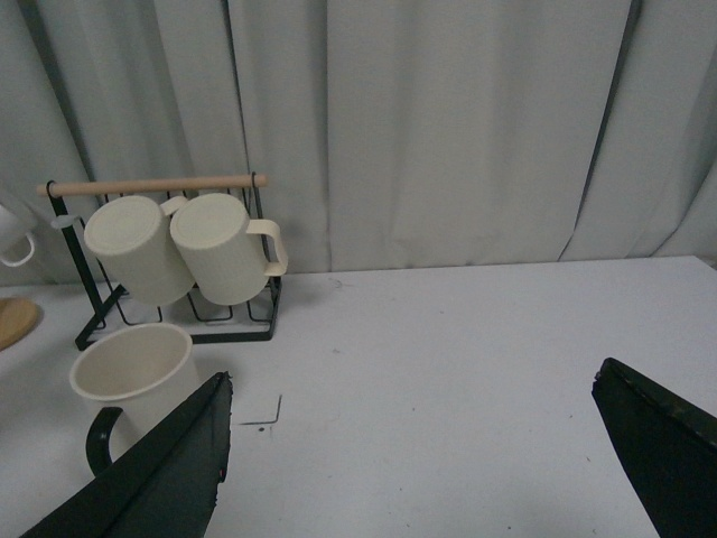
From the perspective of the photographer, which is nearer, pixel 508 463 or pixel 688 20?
pixel 508 463

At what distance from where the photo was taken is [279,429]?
415mm

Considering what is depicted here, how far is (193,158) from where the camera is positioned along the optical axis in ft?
1.752

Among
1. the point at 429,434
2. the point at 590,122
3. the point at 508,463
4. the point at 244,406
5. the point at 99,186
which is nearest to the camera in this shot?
the point at 508,463

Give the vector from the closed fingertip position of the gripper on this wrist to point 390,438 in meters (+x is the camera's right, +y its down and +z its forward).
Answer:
(0.021, 0.126, 0.303)

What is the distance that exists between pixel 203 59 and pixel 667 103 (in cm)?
52.3

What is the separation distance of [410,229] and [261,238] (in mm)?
226

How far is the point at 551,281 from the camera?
2.059 ft

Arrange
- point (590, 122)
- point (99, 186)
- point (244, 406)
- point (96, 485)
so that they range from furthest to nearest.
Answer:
point (590, 122) → point (99, 186) → point (244, 406) → point (96, 485)

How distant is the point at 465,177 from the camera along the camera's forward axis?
1.871 ft

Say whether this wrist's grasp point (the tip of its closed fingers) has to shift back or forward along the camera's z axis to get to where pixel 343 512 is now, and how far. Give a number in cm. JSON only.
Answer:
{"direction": "forward", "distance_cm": 24.3}

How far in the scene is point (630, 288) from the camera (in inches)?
23.86

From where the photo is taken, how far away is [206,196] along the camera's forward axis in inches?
17.81

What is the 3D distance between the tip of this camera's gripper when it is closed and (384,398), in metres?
0.362

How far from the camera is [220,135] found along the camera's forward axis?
0.517 metres

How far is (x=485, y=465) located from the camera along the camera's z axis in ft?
1.237

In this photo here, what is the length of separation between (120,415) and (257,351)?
0.619ft

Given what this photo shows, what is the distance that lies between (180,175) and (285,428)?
0.341m

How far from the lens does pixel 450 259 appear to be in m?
0.657

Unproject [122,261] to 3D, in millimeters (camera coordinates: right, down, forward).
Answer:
(-228, -12, 428)

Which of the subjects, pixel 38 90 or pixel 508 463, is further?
pixel 38 90

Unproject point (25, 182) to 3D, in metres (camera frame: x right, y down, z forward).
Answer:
(-0.408, -0.113, 0.540)

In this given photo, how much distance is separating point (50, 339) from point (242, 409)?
290 millimetres

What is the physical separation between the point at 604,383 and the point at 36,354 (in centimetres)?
60.9

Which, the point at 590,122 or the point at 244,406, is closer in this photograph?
the point at 244,406

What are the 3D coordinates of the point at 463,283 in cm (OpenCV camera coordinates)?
(14.7, 1.2, 63.1)

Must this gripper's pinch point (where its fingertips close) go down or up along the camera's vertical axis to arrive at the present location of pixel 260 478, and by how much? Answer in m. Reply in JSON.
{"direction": "down", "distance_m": 0.148}
